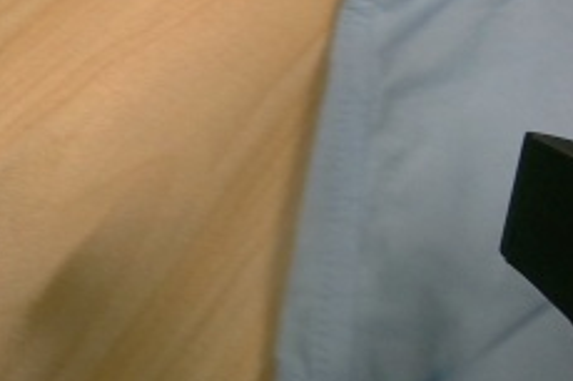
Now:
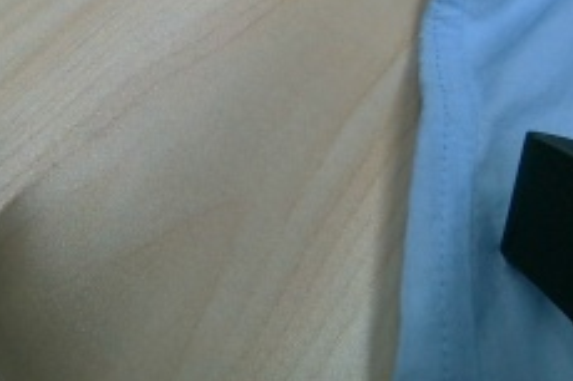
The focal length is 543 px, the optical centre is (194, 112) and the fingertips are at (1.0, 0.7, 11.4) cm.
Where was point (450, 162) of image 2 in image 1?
[347, 125]
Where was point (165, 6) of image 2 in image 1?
out of view
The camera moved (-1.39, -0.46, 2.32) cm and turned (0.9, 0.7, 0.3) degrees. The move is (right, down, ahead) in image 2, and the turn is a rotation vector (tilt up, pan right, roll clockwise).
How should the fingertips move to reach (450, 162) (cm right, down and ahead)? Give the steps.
Same point in image 1: (347, 125)
Lens distortion: small
Corrected for the turn = (347, 125) rotated by (-0.9, -0.7, -0.3) degrees = (340, 133)
Shift in x = 340 - 450 = -110 px
Pixels from centre = 340 - 194 = 146 px
Depth = (focal length * move right - pixels from centre * move ahead) / shift = (543 * (-1.39) - 146 * 2.32) / (-110) = (-754.77 - 338.72) / (-110) = -1093.49 / (-110) = 9.9 cm
Right of the camera = (x - centre x) * depth / focal length = (450 - 194) * 9.9 / 543 = 4.7 cm
Down from the camera = (y - centre y) * depth / focal length = (162 - 112) * 9.9 / 543 = 0.9 cm
Offset = (right, down, depth) - fingertips = (4.7, 0.9, 9.9) - (1.0, 0.7, 11.4) = (3.7, 0.2, -1.5) cm
Between the fingers? maybe
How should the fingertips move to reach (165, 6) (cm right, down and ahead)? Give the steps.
Same point in image 1: out of view, so can't triangulate
Depth by eye: about 12.0 cm
Right of the camera = (x - centre x) * depth / focal length = (165 - 194) * 12.0 / 543 = -0.6 cm
Down from the camera = (y - centre y) * depth / focal length = (6 - 112) * 12.0 / 543 = -2.3 cm
Offset = (right, down, depth) - fingertips = (-0.6, -2.3, 12.0) - (1.0, 0.7, 11.4) = (-1.6, -3.0, 0.6) cm
Between the fingers? no
